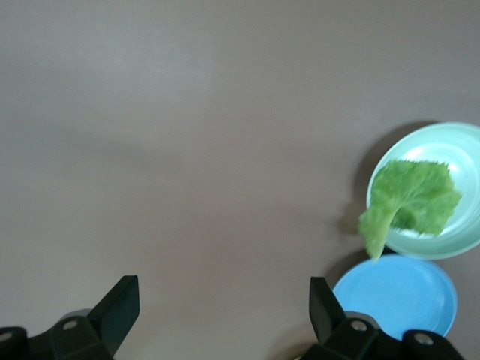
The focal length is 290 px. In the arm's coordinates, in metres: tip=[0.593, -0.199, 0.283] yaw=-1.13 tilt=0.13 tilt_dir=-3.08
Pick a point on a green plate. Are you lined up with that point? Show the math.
Green plate: at (465, 147)
Spot straight below the gripper: (244, 184)
Error right in the picture ≈ 0.310 m
Error up in the picture ≈ 0.053 m
Picture right, in the arm's axes = (cos(yaw), sin(yaw)) = (cos(-1.13), sin(-1.13)) = (0.427, -0.904)
Picture up, in the arm's axes = (-sin(yaw), cos(yaw)) = (0.904, 0.427)
Move = error right × picture right + error up × picture up = 0.310 × (0.427, -0.904) + 0.053 × (0.904, 0.427) = (0.180, -0.258) m
Goal = tip + move = (0.593, -0.199) + (0.180, -0.258) = (0.773, -0.457) m
Length of the move = √(0.180² + (-0.258)²) = 0.315 m
Lined up (within 0.02 m)? 0.315 ≥ 0.02, so no
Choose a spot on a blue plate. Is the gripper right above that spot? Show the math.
Blue plate: at (398, 296)
Spot straight below the gripper: (244, 184)
Error right in the picture ≈ 0.246 m
Error up in the picture ≈ -0.188 m
Picture right, in the arm's axes = (cos(yaw), sin(yaw)) = (cos(-1.13), sin(-1.13)) = (0.427, -0.904)
Picture up, in the arm's axes = (-sin(yaw), cos(yaw)) = (0.904, 0.427)
Move = error right × picture right + error up × picture up = 0.246 × (0.427, -0.904) + (-0.188) × (0.904, 0.427) = (-0.065, -0.303) m
Goal = tip + move = (0.593, -0.199) + (-0.065, -0.303) = (0.528, -0.502) m
Length of the move = √((-0.065)² + (-0.303)²) = 0.310 m
Lined up (within 0.02 m)? 0.310 ≥ 0.02, so no
